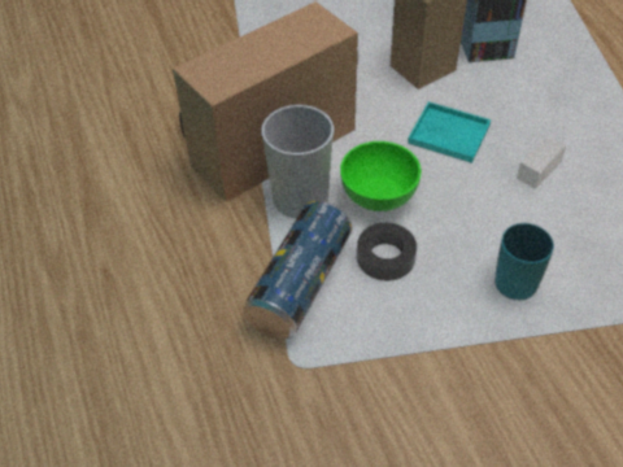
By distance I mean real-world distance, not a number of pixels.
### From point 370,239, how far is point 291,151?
~12.8 cm.

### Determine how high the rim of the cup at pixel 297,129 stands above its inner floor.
~9.0 cm.

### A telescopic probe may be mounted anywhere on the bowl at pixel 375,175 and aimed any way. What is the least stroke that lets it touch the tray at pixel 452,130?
~4.9 cm.

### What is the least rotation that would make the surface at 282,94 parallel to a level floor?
~90 deg.

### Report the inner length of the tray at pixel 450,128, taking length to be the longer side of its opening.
~7.0 cm.

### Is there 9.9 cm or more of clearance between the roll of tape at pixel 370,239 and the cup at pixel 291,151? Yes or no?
No.

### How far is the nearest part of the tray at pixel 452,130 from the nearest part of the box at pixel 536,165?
~5.0 cm.

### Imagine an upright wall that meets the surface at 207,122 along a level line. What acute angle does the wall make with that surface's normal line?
~90 deg.

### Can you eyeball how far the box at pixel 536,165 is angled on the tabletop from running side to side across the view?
~49 deg.

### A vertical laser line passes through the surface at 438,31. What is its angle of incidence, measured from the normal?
~90 deg.

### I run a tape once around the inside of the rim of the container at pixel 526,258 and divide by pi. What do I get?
~4.4 cm.

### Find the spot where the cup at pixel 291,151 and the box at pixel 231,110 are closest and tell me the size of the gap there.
~0.8 cm.

